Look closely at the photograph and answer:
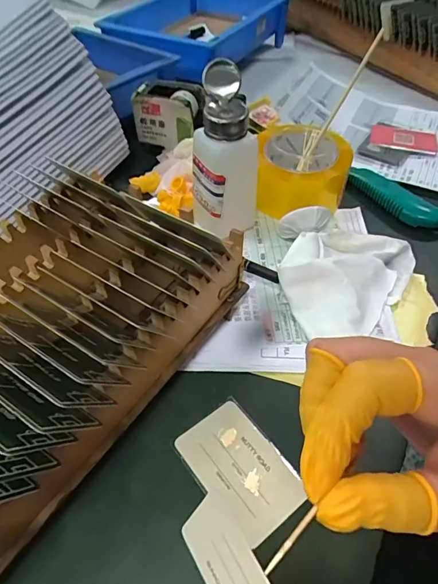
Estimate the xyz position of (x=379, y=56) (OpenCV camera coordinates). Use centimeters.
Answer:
(24.0, -35.3, 61.4)

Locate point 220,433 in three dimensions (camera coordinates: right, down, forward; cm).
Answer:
(0.1, 10.2, 29.6)

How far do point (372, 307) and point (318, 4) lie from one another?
0.567m

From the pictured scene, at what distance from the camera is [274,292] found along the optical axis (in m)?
0.384

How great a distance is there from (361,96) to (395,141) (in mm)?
120

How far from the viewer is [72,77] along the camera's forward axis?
0.417 m

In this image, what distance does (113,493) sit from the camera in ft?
0.875

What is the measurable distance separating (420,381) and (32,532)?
0.229 m

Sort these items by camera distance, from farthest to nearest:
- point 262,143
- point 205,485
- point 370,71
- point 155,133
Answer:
point 370,71 → point 155,133 → point 262,143 → point 205,485

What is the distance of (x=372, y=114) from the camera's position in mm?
605

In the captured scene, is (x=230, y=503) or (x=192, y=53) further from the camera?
(x=192, y=53)

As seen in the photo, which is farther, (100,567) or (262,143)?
(262,143)

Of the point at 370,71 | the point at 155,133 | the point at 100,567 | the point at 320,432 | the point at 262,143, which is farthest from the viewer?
the point at 370,71

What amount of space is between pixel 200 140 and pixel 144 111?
0.514ft

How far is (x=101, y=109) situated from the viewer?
17.57 inches

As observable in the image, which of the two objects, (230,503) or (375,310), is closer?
(230,503)

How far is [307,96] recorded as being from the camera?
0.566 metres

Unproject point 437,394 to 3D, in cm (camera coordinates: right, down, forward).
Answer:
(8.0, 3.8, 15.0)

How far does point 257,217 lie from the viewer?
1.486ft

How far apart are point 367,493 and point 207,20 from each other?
84.1cm

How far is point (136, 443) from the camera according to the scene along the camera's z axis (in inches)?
11.36

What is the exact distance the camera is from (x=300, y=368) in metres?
0.332

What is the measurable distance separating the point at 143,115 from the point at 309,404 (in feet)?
1.432
